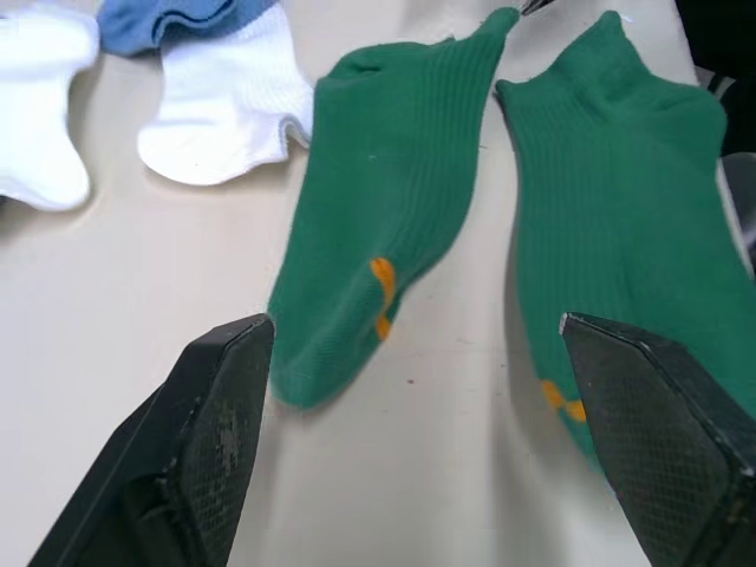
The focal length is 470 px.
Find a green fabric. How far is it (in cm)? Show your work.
Position in the image: (386, 191)
Endpoints: (305, 181), (463, 222)
Span in pixels = √((463 − 305)² + (222 − 181)²) = 163 px
True span ≈ 7.0 cm
Distance = focal length × true span / span in pixels = 470 × 7.0 / 163 = 20.2 cm
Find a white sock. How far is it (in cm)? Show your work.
Position in the image: (238, 91)
Endpoints: (140, 132), (300, 74)
Span in pixels = √((300 − 140)² + (132 − 74)²) = 170 px
True span ≈ 9.1 cm
Distance = focal length × true span / span in pixels = 470 × 9.1 / 170 = 25.2 cm
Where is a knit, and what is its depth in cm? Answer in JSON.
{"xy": [135, 26], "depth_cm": 28.5}
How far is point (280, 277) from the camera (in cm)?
18.0
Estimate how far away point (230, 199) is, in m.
0.210
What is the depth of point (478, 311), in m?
0.167
